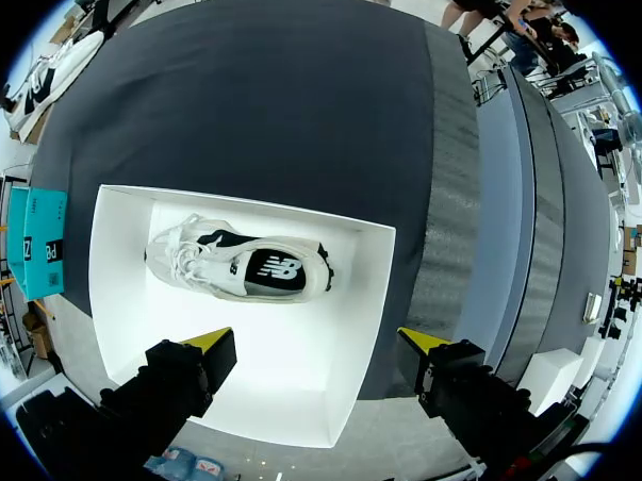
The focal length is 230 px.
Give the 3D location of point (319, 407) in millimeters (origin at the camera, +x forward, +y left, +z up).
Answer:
(309, 0, -285)

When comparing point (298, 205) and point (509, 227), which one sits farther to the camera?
point (509, 227)

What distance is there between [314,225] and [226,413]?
12.87 inches

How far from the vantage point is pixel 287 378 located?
13.57 inches

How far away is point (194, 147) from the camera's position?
0.328 meters

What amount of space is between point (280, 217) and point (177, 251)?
159 millimetres

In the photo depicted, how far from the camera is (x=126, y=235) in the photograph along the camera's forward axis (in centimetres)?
26.1

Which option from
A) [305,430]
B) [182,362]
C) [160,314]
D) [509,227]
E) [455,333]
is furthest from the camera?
[509,227]

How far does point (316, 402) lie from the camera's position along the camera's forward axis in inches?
12.56

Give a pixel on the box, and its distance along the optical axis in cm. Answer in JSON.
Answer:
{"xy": [340, 338], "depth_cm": 33.2}

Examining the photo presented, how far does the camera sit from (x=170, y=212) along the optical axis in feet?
1.074

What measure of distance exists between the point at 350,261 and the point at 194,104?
0.415m

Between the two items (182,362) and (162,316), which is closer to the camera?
(182,362)

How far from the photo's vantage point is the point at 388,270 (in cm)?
20.9

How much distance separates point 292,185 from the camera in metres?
0.342

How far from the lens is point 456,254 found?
1.209 feet

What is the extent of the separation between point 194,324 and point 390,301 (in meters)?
0.343

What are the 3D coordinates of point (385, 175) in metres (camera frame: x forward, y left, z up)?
(0.352, -0.108, 0.109)
